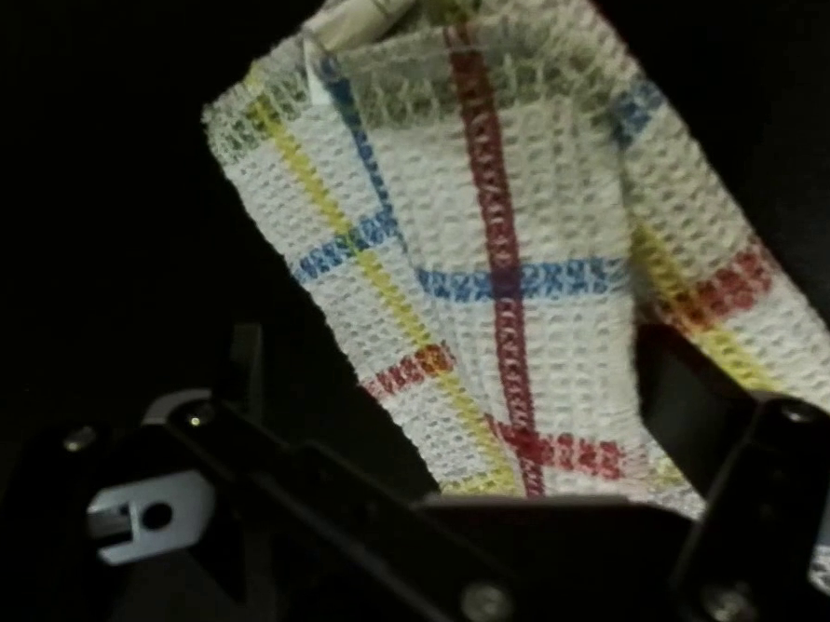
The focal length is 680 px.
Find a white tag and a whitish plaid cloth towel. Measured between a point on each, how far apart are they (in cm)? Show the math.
White tag: pixel (346, 27), depth ≈ 16.2 cm
Whitish plaid cloth towel: pixel (491, 204), depth ≈ 15.6 cm
Offset across the image ≈ 5.4 cm
Depth offset = 16.2 - 15.6 = 0.6 cm
Distance = sqrt(offset across the image^2 + depth offset^2) = sqrt(5.4^2 + 0.6^2) = 5.4 cm
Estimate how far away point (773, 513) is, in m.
0.09
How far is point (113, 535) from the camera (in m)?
0.11
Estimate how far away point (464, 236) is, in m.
0.16
